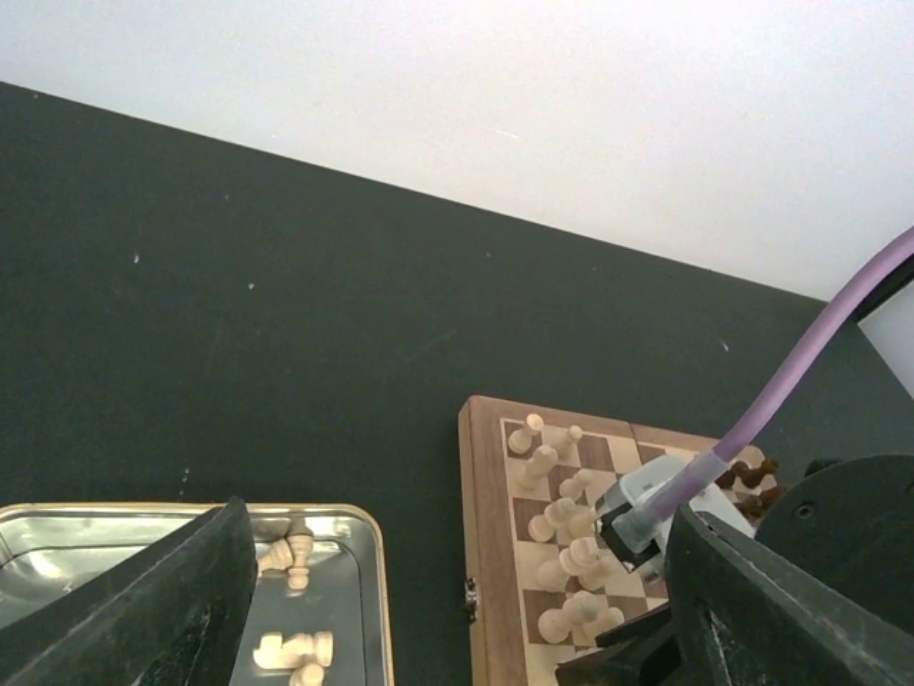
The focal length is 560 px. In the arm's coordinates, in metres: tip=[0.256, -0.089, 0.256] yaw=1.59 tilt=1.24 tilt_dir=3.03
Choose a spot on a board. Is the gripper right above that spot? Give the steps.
Board: pixel (506, 599)
Spot straight below the gripper: below the image
Gap right in the image ≈ 0.115 m
Gap up in the image ≈ 0.081 m
Image right, in the arm's axes = (cos(yaw), sin(yaw)) = (cos(1.59), sin(1.59)) = (-0.019, 1.000)
Image up, in the arm's axes = (-sin(yaw), cos(yaw)) = (-1.000, -0.019)
Move = gap right * image right + gap up * image up = 0.115 * (-0.019, 1.000) + 0.081 * (-1.000, -0.019) = (-0.083, 0.113) m
Goal = tip + move = (0.256, -0.089) + (-0.083, 0.113) = (0.173, 0.024) m
Distance to move = sqrt((-0.083)^2 + 0.113^2) = 0.140 m
Lined up (within 0.02 m)? 0.140 >= 0.02, so no
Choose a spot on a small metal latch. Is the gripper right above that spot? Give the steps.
Small metal latch: pixel (471, 593)
Spot straight below the gripper: below the image
Gap right in the image ≈ 0.097 m
Gap up in the image ≈ 0.085 m
Image right, in the arm's axes = (cos(yaw), sin(yaw)) = (cos(1.59), sin(1.59)) = (-0.019, 1.000)
Image up, in the arm's axes = (-sin(yaw), cos(yaw)) = (-1.000, -0.019)
Move = gap right * image right + gap up * image up = 0.097 * (-0.019, 1.000) + 0.085 * (-1.000, -0.019) = (-0.087, 0.095) m
Goal = tip + move = (0.256, -0.089) + (-0.087, 0.095) = (0.169, 0.006) m
Distance to move = sqrt((-0.087)^2 + 0.095^2) = 0.129 m
Lined up (within 0.02 m)? 0.129 >= 0.02, so no
